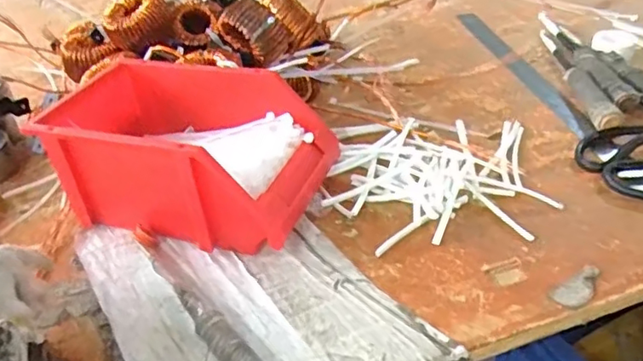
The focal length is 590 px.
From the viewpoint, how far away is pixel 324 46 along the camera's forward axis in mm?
759

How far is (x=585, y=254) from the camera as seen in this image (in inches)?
19.33

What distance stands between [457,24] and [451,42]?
6.4cm

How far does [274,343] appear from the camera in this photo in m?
0.444

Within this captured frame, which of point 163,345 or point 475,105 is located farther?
point 475,105

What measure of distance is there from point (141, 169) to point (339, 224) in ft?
0.608

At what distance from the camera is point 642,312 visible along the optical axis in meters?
0.631

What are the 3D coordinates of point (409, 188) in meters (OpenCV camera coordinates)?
(0.084, 0.008, 0.566)

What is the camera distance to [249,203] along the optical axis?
490mm

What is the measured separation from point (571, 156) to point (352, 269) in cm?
27.2

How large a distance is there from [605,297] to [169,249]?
1.205 ft

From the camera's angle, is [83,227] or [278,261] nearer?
[278,261]

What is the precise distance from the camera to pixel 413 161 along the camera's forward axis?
0.587 m

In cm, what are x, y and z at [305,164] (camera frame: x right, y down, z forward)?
(-1.5, -1.4, 54.2)

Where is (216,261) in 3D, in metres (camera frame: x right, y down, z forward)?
(-0.093, 0.072, 0.524)

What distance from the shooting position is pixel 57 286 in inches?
20.21

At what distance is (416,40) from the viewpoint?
0.871m

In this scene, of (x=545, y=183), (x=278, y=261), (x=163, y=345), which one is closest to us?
(x=163, y=345)

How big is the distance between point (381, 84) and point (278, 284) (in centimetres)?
28.6

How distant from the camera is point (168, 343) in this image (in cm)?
45.4

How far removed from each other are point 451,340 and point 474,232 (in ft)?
0.404

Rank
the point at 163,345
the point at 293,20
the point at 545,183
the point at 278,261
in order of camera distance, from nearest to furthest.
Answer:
the point at 163,345
the point at 278,261
the point at 545,183
the point at 293,20

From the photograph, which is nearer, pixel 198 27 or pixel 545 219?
pixel 545 219
